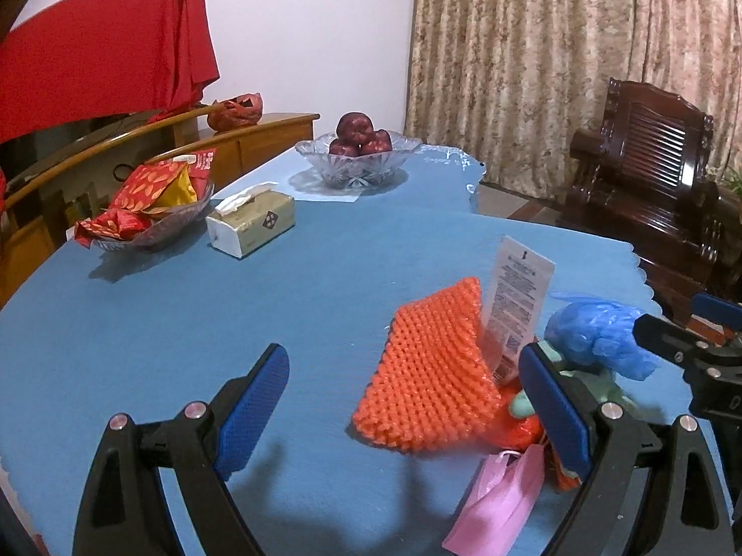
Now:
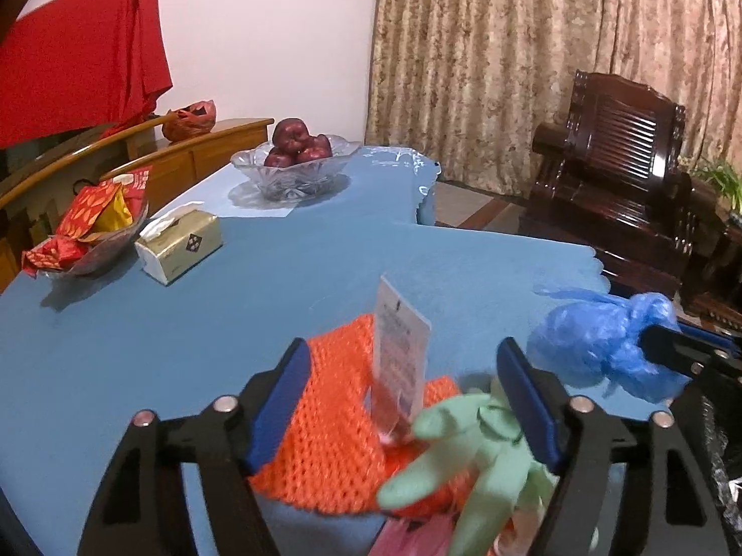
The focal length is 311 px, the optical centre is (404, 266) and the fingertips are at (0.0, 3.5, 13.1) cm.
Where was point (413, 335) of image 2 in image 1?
[538, 276]
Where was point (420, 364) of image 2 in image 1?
[540, 302]
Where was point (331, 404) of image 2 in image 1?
[439, 353]
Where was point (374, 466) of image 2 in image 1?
[493, 393]
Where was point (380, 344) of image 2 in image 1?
[495, 293]
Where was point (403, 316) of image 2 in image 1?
[530, 262]
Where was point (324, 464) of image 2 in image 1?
[439, 403]
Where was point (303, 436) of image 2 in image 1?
[410, 384]
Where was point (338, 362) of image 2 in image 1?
[442, 318]
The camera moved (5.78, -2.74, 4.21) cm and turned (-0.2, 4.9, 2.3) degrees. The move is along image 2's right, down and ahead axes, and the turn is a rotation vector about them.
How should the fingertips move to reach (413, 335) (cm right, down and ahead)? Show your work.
Match in image 1: (538, 276)
Lens distortion: too large to triangulate
Estimated depth ≈ 13.1 cm
Right of the camera = (x − centre x) × depth / focal length = (413 − 404) × 13.1 / 311 = 0.4 cm
Down from the camera = (y − centre y) × depth / focal length = (335 − 266) × 13.1 / 311 = 2.9 cm
Offset = (right, down, depth) − fingertips = (0.4, 2.9, 13.1) − (0.0, 3.5, 13.1) = (0.4, -0.6, 0.0) cm
If I closed now, would that point be between the fingertips? yes
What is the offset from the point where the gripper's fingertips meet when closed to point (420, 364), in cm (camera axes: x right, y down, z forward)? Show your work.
Match in image 1: (540, 302)
Lens distortion: too large to triangulate
Estimated depth ≈ 13.4 cm
Right of the camera ≈ 0.7 cm
Down from the camera ≈ 4.4 cm
Offset = (right, down, depth) − fingertips = (0.7, 4.4, 13.4) − (0.0, 3.5, 13.1) = (0.7, 0.9, 0.3) cm
If I closed now, would that point be between the fingertips? yes
